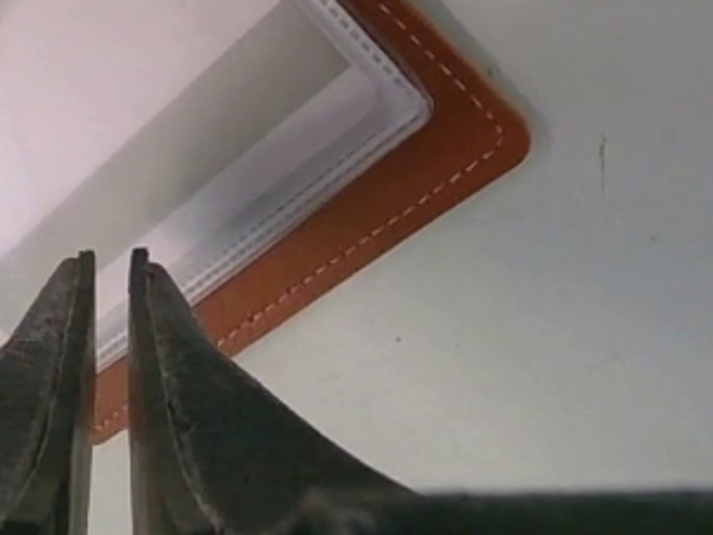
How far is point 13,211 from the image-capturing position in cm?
16.7

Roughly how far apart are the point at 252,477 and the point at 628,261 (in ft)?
0.310

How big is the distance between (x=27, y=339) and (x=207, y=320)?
2.66 inches

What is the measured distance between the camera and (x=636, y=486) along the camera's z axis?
177 millimetres

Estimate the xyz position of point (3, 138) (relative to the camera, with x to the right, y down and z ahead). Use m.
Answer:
(-0.058, -0.021, 0.160)

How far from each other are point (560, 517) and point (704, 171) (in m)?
0.120

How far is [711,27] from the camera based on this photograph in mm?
138

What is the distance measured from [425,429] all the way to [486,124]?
5.9 centimetres

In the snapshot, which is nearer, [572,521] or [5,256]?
[572,521]

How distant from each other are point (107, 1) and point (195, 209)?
0.035 m

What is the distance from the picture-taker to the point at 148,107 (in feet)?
0.495

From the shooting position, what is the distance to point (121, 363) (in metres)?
0.181

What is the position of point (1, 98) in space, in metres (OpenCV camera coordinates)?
(-0.057, -0.027, 0.156)

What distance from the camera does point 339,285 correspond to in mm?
170

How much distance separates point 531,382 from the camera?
0.172 m

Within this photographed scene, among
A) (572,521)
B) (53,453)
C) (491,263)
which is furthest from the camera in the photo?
(491,263)

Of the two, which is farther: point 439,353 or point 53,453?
point 439,353

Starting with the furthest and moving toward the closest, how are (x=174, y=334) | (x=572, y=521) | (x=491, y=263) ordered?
(x=491, y=263)
(x=174, y=334)
(x=572, y=521)

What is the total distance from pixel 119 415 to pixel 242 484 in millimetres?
123

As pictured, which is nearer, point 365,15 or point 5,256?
point 365,15

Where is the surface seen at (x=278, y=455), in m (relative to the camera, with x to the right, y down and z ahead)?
(-0.006, 0.014, 0.081)

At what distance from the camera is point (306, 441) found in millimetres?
86

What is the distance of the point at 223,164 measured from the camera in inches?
5.99
